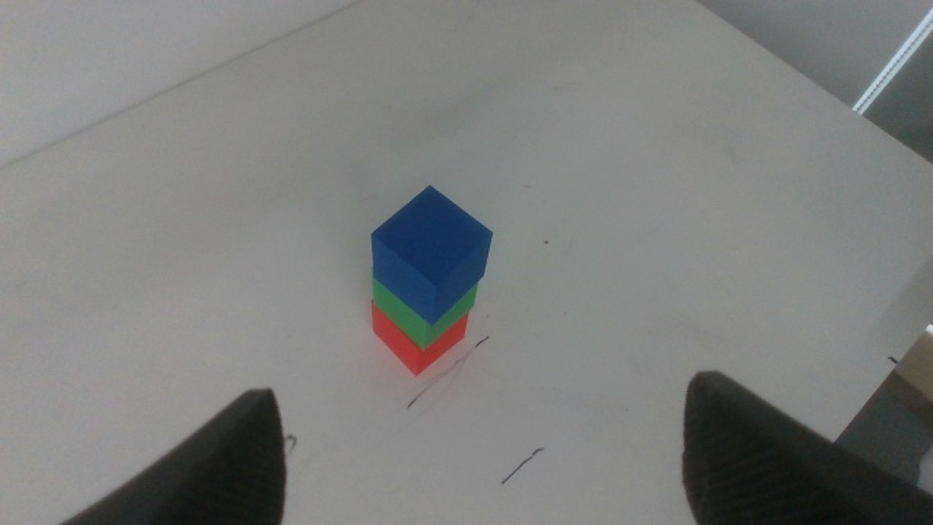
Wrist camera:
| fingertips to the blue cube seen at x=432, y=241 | 274 millimetres. |
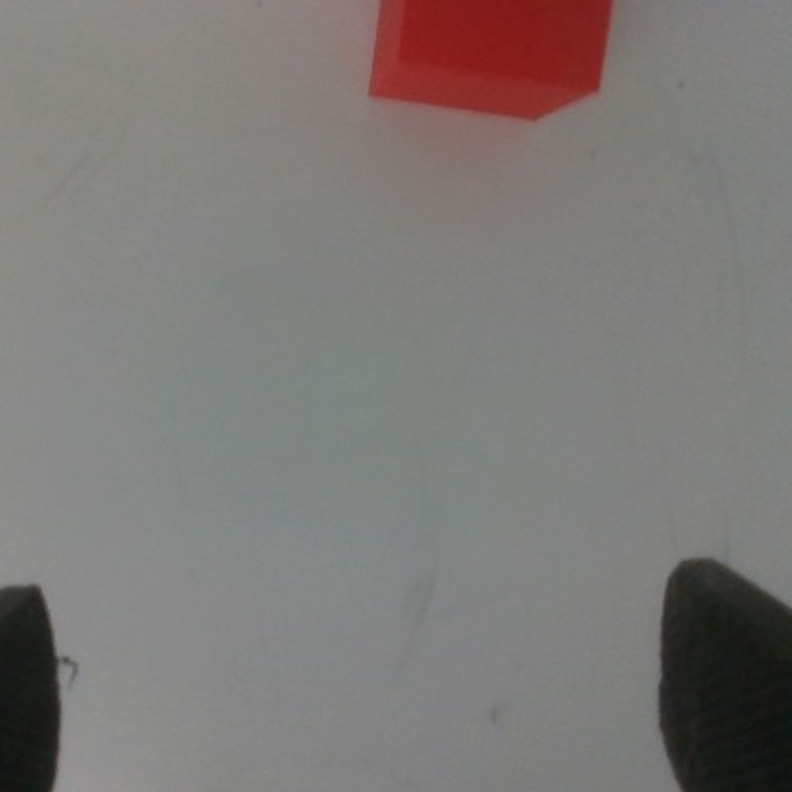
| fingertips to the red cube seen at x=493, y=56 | 152 millimetres. |
